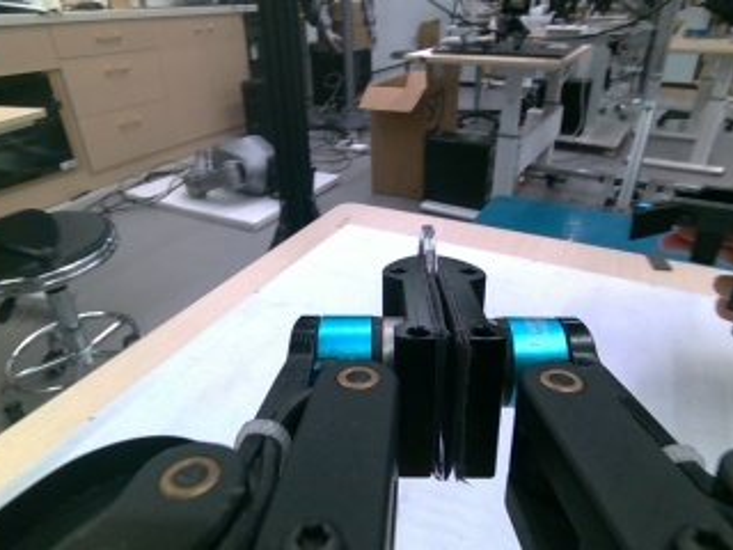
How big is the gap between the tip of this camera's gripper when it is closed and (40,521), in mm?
313

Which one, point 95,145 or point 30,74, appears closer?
point 30,74

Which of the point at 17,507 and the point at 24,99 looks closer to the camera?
the point at 17,507

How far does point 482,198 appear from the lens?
2.199 meters

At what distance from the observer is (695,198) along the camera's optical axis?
37.2 centimetres

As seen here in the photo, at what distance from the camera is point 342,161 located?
296.8 centimetres

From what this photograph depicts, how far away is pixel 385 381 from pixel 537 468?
26 mm

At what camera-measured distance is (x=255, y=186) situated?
2.359 metres

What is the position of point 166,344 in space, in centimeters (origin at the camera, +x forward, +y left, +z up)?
(48.9, 19.5, -6.8)

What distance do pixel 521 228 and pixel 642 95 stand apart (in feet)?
2.733

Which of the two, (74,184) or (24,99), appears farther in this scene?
(74,184)

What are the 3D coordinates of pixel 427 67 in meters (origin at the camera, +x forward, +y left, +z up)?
(2.162, -0.267, 0.908)

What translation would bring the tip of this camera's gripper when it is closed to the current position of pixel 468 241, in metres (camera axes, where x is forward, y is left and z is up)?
(0.533, -0.121, 0.051)

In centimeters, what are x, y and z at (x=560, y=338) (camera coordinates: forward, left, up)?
(8.4, -3.3, -1.1)

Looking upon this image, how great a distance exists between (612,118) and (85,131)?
3.443 meters

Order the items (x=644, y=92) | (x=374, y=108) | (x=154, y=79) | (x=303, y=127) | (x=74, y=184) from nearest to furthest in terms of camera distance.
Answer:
(x=303, y=127) < (x=644, y=92) < (x=374, y=108) < (x=74, y=184) < (x=154, y=79)

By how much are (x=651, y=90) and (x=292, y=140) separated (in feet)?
4.721

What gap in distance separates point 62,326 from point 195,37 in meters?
2.323

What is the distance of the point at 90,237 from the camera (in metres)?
1.111

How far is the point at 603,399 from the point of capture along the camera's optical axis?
2.56 inches

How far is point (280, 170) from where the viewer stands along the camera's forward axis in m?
1.493

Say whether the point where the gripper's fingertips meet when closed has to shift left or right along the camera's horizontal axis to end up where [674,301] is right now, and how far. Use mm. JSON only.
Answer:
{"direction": "right", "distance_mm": 306}

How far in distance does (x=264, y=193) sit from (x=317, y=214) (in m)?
0.916

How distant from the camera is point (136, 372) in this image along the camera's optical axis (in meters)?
0.455

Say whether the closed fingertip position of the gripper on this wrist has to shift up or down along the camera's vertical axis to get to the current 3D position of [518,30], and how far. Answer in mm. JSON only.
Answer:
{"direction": "up", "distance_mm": 977}

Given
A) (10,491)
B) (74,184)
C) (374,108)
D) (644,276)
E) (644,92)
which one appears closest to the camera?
(10,491)

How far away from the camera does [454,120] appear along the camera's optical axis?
8.491ft
